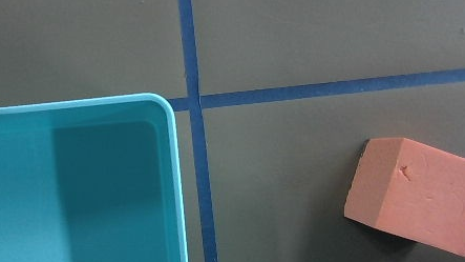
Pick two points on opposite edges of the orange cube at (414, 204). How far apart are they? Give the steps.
Physical size ≈ 6.0 cm
Endpoints: (403, 237), (433, 148)
Size in pixels = √((433 − 403)² + (237 − 148)²) = 94 px
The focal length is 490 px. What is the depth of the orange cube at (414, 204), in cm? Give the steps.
Depth = focal length × physical size / size in pixels = 490 × 6.0 / 94 = 31.3 cm
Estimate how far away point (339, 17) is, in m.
0.367
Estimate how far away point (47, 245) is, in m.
0.366
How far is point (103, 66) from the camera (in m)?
0.366
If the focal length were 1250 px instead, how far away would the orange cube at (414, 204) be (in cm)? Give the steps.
Depth = focal length × physical size / size in pixels = 1250 × 6.0 / 94 = 79.8 cm
